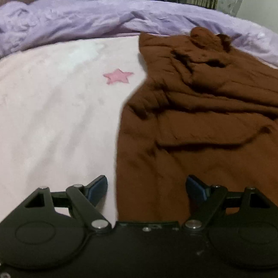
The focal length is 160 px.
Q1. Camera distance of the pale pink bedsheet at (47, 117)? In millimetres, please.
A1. about 192mm

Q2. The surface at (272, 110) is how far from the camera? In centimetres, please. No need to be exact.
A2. about 19cm

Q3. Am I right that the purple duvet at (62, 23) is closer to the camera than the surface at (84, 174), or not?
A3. no

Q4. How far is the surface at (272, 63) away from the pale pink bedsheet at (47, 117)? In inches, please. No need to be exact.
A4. about 29in

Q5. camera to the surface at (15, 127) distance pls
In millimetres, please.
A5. about 179mm

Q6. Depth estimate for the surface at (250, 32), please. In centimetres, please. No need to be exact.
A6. about 48cm

